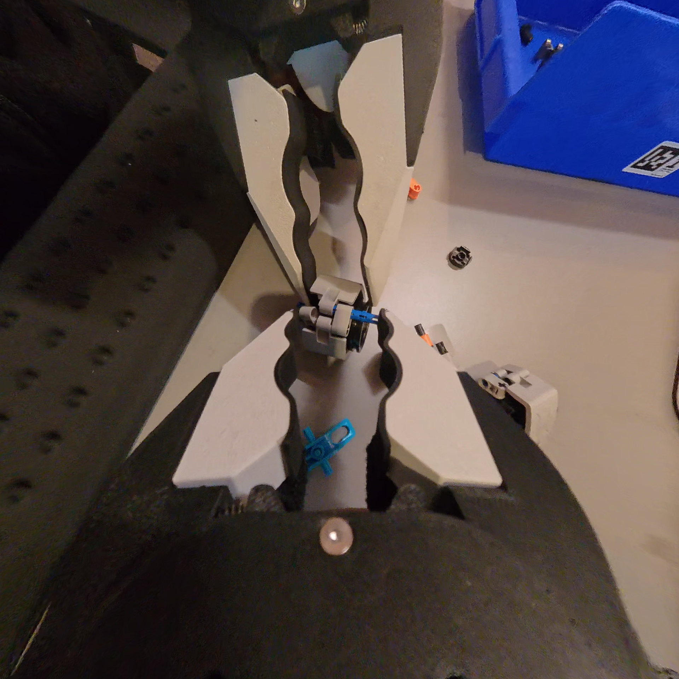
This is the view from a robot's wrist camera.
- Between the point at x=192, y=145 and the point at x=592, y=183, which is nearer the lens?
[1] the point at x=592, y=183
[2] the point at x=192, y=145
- [2] the point at x=192, y=145
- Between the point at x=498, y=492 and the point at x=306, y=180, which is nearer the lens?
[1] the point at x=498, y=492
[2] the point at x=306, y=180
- [1] the point at x=498, y=492
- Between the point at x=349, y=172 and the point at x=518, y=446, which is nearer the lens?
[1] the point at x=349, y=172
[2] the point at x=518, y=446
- [2] the point at x=518, y=446
